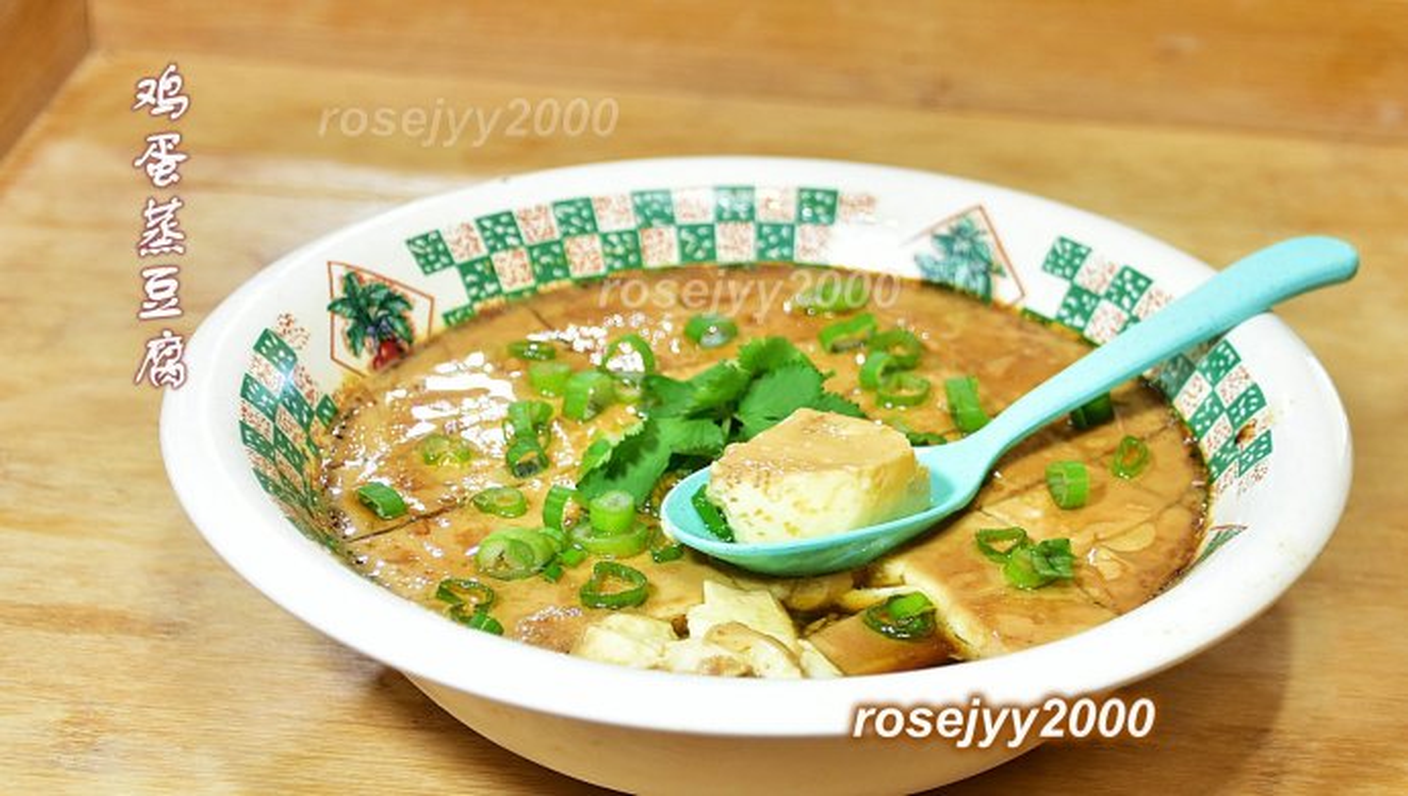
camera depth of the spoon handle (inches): 17.9
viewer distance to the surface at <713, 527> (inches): 16.8
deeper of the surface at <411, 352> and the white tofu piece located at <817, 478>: surface at <411, 352>
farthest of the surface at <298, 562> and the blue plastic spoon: blue plastic spoon
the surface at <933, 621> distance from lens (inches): 16.5
